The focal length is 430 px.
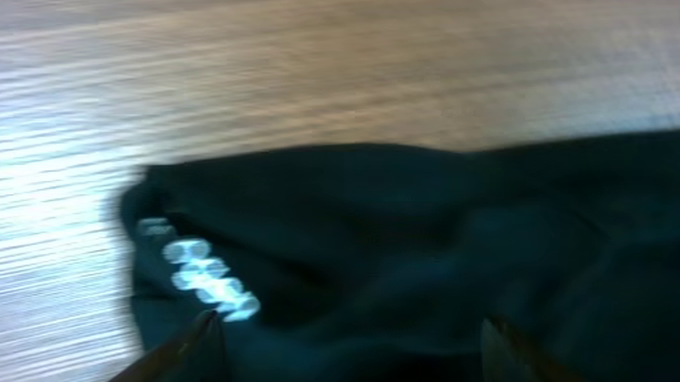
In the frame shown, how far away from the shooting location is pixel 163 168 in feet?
0.54

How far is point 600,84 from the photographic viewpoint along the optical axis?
0.17m

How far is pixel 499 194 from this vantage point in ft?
0.56

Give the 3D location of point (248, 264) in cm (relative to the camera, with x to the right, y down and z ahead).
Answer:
(-3.4, 2.7, 16.4)

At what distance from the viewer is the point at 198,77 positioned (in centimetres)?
16.4

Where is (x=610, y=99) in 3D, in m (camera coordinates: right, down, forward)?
(0.114, -0.039, 0.176)

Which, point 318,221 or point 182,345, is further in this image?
point 318,221

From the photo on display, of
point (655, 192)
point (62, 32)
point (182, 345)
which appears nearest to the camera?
point (182, 345)

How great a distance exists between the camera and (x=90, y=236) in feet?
0.54

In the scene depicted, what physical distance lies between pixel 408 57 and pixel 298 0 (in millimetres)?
48

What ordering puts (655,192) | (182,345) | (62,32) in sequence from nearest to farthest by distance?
(182,345) → (62,32) → (655,192)

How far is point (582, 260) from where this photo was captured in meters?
0.18

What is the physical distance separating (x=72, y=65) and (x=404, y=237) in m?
0.14

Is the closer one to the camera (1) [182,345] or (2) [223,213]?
(1) [182,345]

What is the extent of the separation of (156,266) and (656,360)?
0.703 feet

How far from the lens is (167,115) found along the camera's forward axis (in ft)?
0.54

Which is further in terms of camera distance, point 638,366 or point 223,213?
point 638,366

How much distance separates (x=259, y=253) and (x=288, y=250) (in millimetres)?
11

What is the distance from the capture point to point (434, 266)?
170 millimetres

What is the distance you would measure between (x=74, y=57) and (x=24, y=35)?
19 millimetres

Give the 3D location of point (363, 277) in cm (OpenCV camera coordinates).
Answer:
(0.9, 3.3, 16.8)

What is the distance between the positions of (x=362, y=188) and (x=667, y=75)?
14.1 centimetres

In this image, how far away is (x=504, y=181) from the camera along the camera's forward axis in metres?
0.17
